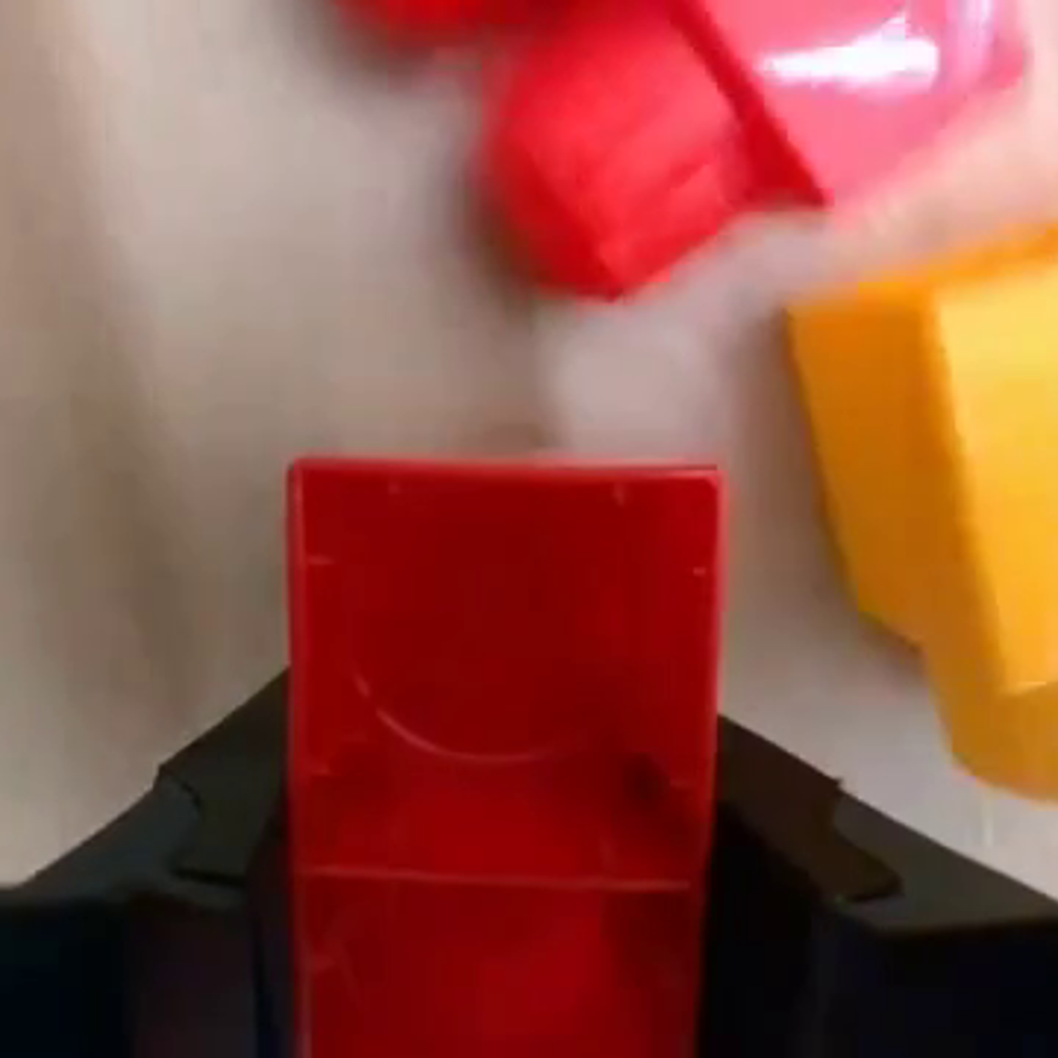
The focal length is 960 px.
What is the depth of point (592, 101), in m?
0.089
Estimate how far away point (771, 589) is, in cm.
12.3
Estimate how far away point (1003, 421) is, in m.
0.087
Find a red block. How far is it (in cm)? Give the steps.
Location: (506, 706)
Edges: (286, 755), (715, 764)
Apparent span = √((715 - 286)² + (764 - 755)²) = 429 px
Real span ≈ 3.4 cm
Depth = focal length × real span / apparent span = 960 × 3.4 / 429 = 7.6 cm
